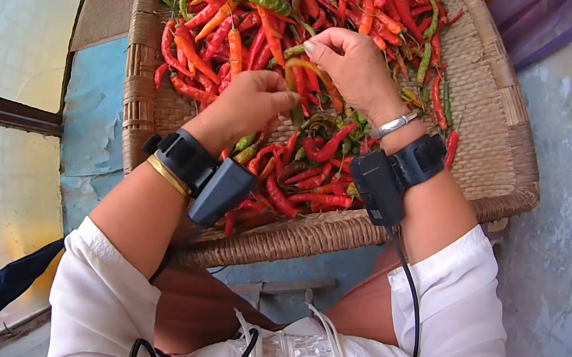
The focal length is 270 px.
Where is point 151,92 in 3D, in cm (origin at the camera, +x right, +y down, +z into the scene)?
(-16.9, -10.9, 29.3)

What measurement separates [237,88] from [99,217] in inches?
7.09

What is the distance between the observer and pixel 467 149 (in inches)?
14.43

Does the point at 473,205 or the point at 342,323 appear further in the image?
the point at 342,323

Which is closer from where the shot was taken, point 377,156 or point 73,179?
point 377,156

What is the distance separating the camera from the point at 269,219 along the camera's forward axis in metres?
0.367

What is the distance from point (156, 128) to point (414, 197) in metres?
0.302

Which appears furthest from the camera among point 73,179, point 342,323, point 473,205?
point 73,179

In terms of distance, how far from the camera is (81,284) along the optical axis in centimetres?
16.3

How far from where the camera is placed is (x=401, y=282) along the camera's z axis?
0.267m

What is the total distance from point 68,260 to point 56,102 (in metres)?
0.835

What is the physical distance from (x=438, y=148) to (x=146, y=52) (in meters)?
0.367

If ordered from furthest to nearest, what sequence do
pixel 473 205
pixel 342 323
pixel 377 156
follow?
pixel 342 323 > pixel 473 205 > pixel 377 156

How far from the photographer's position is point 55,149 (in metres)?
0.636

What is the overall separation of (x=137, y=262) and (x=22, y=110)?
736mm

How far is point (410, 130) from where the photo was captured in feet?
0.718

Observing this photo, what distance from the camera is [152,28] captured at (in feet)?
0.981

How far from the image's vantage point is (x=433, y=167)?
0.215m

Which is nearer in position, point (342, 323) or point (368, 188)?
point (368, 188)

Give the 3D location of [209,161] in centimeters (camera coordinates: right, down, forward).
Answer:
(-7.1, -1.6, 24.1)

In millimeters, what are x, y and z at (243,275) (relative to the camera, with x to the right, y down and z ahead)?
(-111, 270, 696)

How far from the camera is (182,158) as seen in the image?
22.2cm

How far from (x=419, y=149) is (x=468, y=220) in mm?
88
